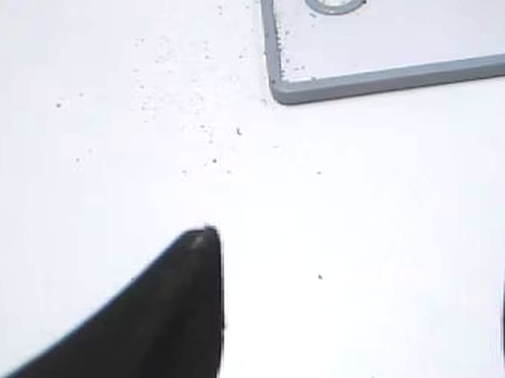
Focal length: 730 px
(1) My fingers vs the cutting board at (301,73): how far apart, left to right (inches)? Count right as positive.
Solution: -1.3
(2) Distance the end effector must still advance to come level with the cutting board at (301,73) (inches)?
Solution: 12.0
